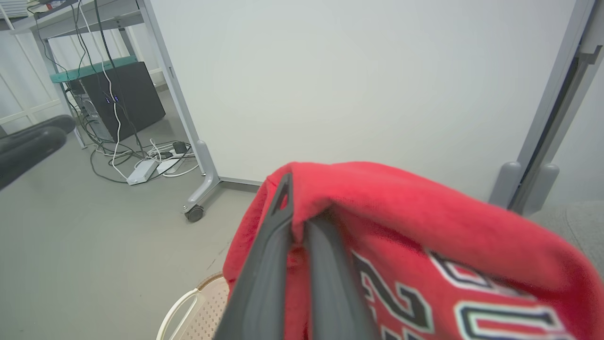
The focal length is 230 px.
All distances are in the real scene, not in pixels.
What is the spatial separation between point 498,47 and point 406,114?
213 mm

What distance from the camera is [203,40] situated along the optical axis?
636mm

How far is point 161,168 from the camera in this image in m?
1.187

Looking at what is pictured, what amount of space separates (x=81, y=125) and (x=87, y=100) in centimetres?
29.1

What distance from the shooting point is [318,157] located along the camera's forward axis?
72.2 centimetres

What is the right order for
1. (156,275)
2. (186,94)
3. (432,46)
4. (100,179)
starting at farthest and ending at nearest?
(100,179) → (186,94) → (156,275) → (432,46)

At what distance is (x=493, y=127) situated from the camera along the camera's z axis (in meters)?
0.517

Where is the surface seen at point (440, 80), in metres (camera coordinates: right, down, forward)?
(0.309, -0.197, 0.502)

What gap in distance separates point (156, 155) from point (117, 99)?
63.9 centimetres

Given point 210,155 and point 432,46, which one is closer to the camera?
point 432,46

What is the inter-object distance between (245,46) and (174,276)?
68.2 centimetres

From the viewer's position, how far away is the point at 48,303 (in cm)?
62.4

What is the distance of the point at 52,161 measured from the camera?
4.895 ft

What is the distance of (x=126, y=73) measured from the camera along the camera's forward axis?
1.631 metres

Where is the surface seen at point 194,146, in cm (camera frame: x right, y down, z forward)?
(-41.1, -8.7, 89.0)

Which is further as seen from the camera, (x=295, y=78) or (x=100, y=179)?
(x=100, y=179)

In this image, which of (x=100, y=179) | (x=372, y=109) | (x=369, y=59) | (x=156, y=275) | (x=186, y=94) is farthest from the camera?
(x=100, y=179)

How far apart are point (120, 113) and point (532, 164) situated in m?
2.132

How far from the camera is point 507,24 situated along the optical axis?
0.412 metres

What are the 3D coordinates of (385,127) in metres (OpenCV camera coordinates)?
(0.223, -0.109, 0.602)

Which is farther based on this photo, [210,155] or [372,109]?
[210,155]

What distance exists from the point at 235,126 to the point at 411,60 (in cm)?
54.2

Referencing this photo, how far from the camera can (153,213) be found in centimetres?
92.0
